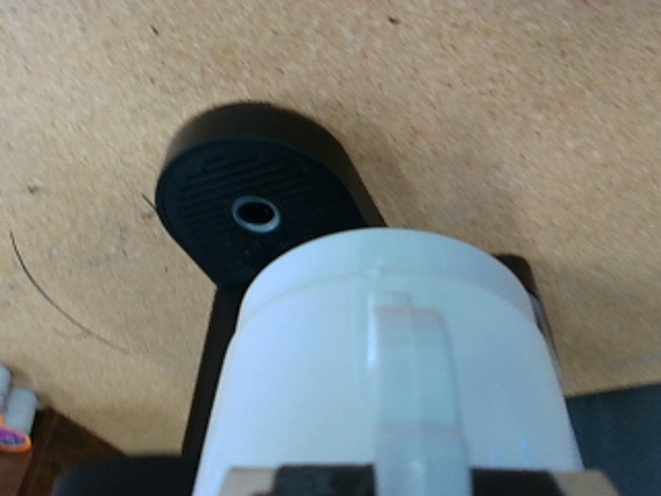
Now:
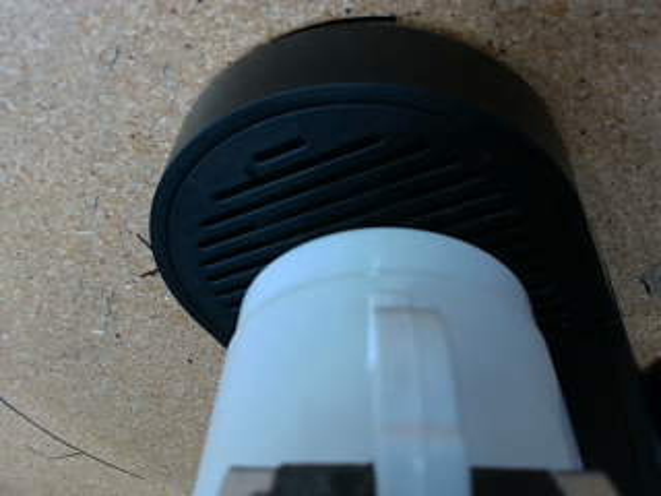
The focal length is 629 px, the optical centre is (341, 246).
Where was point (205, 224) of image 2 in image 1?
[181, 191]
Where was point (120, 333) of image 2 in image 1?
[126, 251]
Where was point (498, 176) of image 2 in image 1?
[312, 176]
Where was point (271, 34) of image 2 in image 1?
[214, 105]
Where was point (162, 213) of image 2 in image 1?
[161, 185]
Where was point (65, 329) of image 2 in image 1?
[92, 247]
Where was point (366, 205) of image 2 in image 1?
[256, 186]
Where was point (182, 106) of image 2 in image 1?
[171, 134]
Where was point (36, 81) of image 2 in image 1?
[98, 118]
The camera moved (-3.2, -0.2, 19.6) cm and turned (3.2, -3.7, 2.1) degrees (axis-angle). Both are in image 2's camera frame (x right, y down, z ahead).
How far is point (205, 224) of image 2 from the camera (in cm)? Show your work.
Same point in image 1: (181, 191)
Lens distortion: small
Without the rotation = (181, 191) rotated by (-3.2, 3.7, -2.1) degrees = (223, 232)
Shift in x = 223 − 205 = 18 px
Pixels from centre = 223 − 341 = -118 px
Depth = (focal length × move right − pixels from centre × move ahead) ÷ shift = (629 × (-3.2) − (-118) × 19.6) ÷ 18 = (-2012.8 − (-2312.8)) ÷ 18 = 300 ÷ 18 = 16.7 cm
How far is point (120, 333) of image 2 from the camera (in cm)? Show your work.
Same point in image 1: (126, 251)
Lens distortion: small
Without the rotation = (126, 251) rotated by (-3.2, 3.7, -2.1) degrees = (171, 293)
Shift in x = 171 − 120 = 51 px
Pixels from centre = 171 − 341 = -170 px
Depth = (focal length × move right − pixels from centre × move ahead) ÷ shift = (629 × (-3.2) − (-170) × 19.6) ÷ 51 = (-2012.8 − (-3332)) ÷ 51 = 1319.2 ÷ 51 = 25.9 cm
